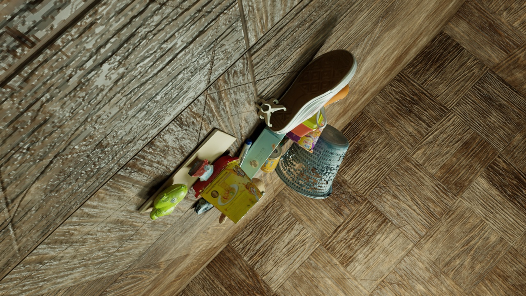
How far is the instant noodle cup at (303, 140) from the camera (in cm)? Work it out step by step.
Edge pixels: (286, 134), (312, 152)
Actual size parallel to the image plane ≈ 9.4 cm
Apparent size = √((312 - 286)² + (152 - 134)²) = 32 px
Focal length ≈ 380 px
Depth = focal length · actual size / apparent size = 380 · 9.4 / 32 = 111.6 cm
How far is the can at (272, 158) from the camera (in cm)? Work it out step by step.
Edge pixels: (281, 147), (263, 171)
Actual size parallel to the image plane ≈ 9.5 cm
Apparent size = √((281 - 263)² + (171 - 147)²) = 30 px
Depth = focal length · actual size / apparent size = 380 · 9.5 / 30 = 120.3 cm
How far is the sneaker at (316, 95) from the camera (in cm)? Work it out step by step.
Edge pixels: (269, 128), (352, 53)
Actual size parallel to the image plane ≈ 24.7 cm
Apparent size = √((352 - 269)² + (128 - 53)²) = 112 px
Depth = focal length · actual size / apparent size = 380 · 24.7 / 112 = 83.8 cm
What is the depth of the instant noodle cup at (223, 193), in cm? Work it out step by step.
Edge pixels: (213, 164), (255, 204)
Actual size parallel to the image plane ≈ 12.9 cm
Apparent size = √((255 - 213)² + (204 - 164)²) = 58 px
Depth = focal length · actual size / apparent size = 380 · 12.9 / 58 = 84.5 cm
